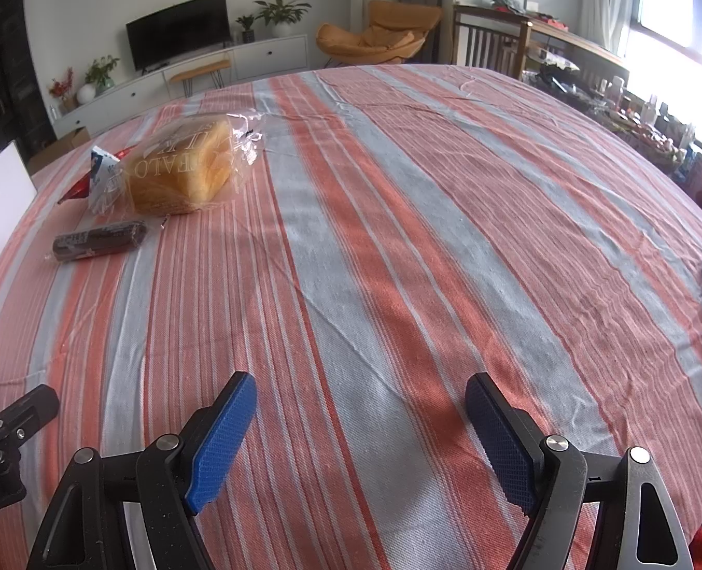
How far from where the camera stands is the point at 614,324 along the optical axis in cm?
12.7

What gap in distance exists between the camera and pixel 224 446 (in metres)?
0.079

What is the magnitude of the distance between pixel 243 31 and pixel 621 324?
288.3cm

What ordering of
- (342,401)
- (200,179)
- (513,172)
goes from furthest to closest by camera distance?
(513,172)
(200,179)
(342,401)

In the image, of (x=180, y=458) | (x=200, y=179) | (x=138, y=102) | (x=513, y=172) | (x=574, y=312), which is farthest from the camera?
(x=138, y=102)

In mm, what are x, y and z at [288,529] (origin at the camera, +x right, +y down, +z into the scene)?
(-21, 81, 82)

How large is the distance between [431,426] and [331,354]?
49mm

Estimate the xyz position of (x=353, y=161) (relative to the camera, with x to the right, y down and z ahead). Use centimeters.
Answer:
(0.1, -9.2, 22.8)

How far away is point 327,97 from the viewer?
34.4cm

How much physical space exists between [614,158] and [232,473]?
464mm

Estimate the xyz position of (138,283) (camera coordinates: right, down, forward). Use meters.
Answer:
(-0.123, -0.001, 0.157)

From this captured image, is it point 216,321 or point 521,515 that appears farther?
point 216,321

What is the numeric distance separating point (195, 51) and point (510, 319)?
291.1cm

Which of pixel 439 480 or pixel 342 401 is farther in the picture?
pixel 342 401

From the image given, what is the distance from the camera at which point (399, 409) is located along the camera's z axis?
0.364ft

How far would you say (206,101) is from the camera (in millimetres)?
388

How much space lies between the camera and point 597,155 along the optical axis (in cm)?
26.9

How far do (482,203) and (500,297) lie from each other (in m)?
0.078

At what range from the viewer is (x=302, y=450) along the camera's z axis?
10.2 cm

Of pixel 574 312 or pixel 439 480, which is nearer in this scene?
pixel 439 480

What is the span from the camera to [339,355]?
12.7 centimetres

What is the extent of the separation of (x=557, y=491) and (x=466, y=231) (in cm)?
14.8

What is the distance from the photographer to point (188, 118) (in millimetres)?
194
